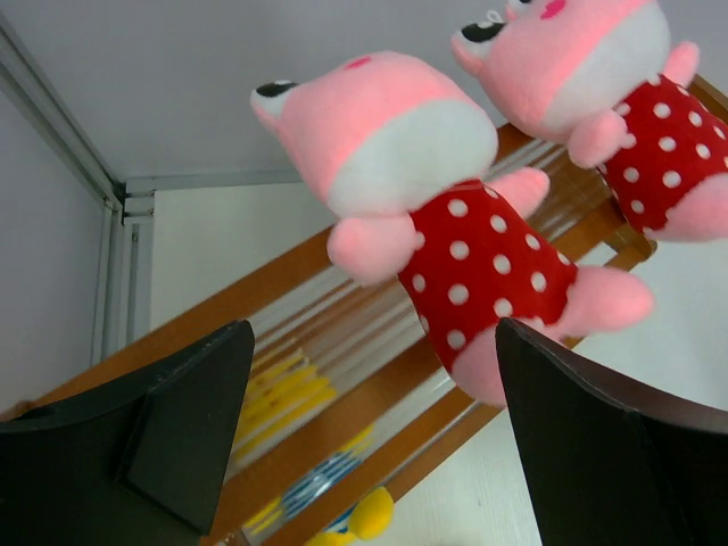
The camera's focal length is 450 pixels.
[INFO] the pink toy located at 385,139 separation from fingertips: 8.5 cm
